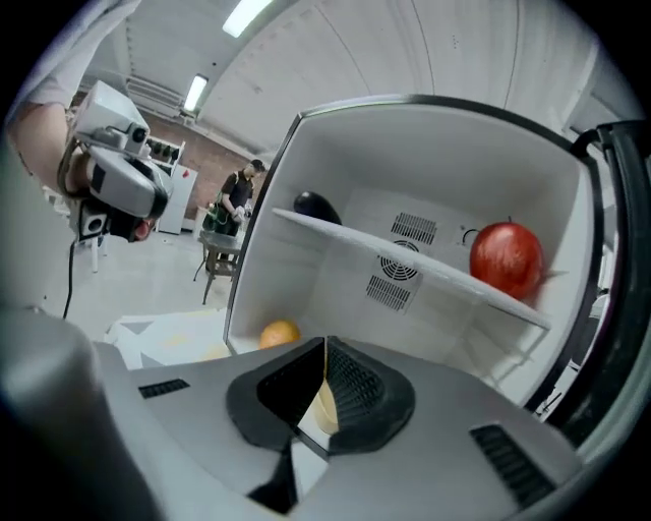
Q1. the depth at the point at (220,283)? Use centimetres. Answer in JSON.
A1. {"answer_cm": 189.2}

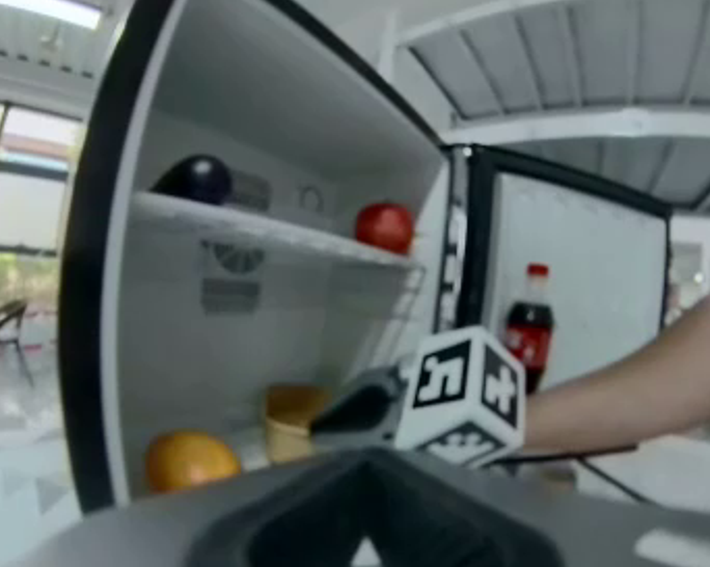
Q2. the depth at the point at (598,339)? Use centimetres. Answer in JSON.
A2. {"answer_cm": 40.0}

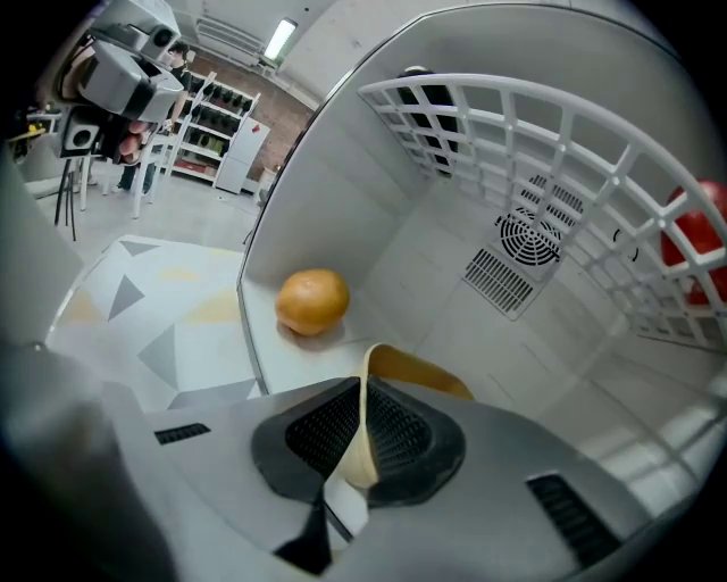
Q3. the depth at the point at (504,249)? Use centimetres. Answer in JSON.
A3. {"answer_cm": 18.5}

